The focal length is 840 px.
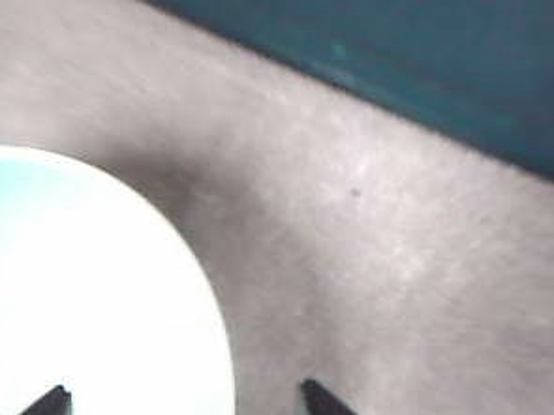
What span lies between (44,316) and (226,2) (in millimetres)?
107

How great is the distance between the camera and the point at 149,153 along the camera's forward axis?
0.825 feet

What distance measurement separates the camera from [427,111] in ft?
0.786

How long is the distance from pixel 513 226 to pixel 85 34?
139 millimetres

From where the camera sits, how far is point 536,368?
0.228 meters

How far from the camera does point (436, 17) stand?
24.7 cm

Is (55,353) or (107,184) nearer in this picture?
(107,184)

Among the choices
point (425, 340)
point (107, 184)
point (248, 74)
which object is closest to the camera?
point (107, 184)

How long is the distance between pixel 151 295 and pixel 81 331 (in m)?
0.023

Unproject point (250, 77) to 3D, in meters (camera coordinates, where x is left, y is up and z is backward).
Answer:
(0.008, 0.039, -0.253)

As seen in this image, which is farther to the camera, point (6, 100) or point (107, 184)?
point (6, 100)

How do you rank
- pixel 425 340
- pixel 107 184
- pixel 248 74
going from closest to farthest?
pixel 107 184 < pixel 425 340 < pixel 248 74

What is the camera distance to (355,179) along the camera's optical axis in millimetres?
243

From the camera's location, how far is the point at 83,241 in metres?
0.237

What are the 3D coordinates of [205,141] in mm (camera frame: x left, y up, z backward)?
(21, 20, -250)

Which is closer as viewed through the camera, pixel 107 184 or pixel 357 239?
pixel 107 184

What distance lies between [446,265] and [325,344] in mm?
39

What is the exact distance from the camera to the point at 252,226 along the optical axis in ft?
0.798

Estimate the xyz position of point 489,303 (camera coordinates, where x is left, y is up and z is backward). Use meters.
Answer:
(-0.056, -0.025, -0.233)

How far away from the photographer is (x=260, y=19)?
0.250 meters

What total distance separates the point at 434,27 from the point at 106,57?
98mm

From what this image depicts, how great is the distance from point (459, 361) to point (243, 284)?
61 millimetres

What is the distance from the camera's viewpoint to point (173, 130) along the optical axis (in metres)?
0.252
